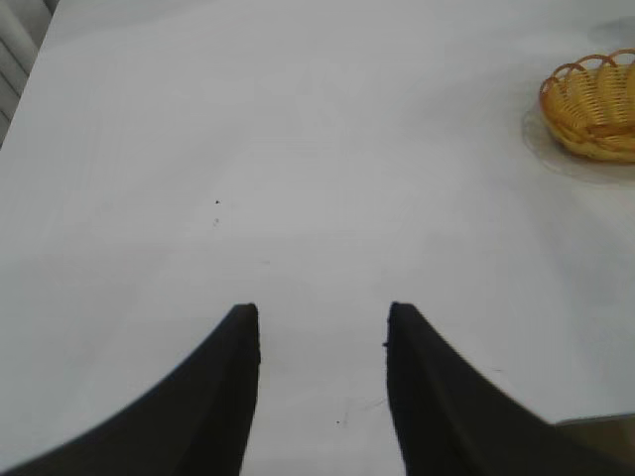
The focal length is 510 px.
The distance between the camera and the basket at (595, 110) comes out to 46 cm.
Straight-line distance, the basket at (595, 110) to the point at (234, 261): 35 cm.
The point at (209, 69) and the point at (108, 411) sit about 36 cm from each other.
